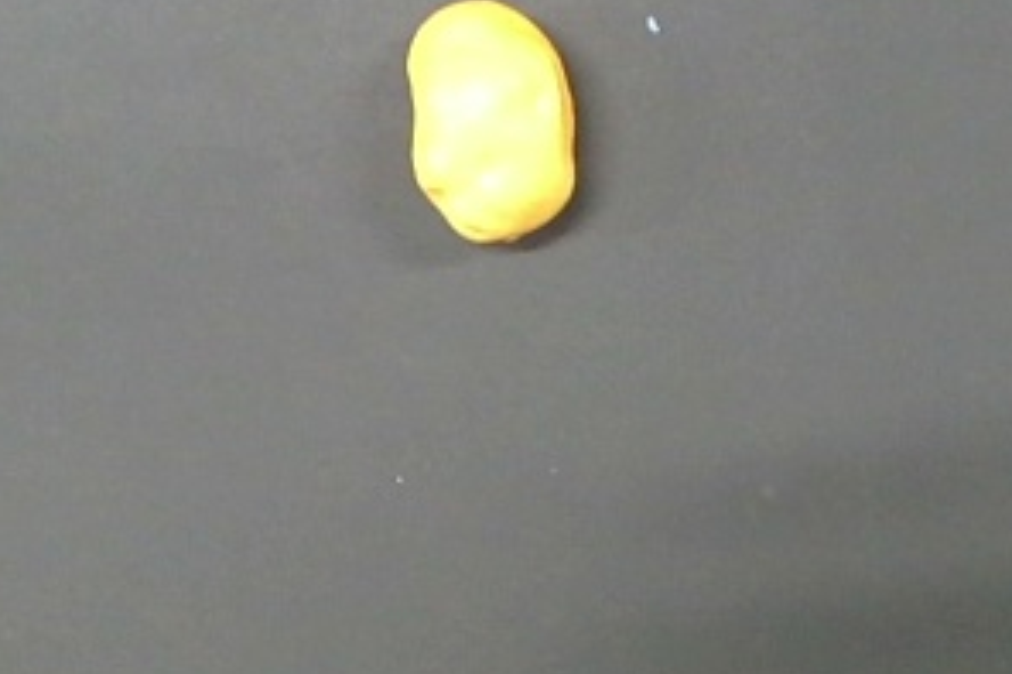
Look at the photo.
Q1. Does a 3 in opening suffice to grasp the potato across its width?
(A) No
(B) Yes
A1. (B) Yes

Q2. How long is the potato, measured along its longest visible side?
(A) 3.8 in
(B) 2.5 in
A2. (A) 3.8 in

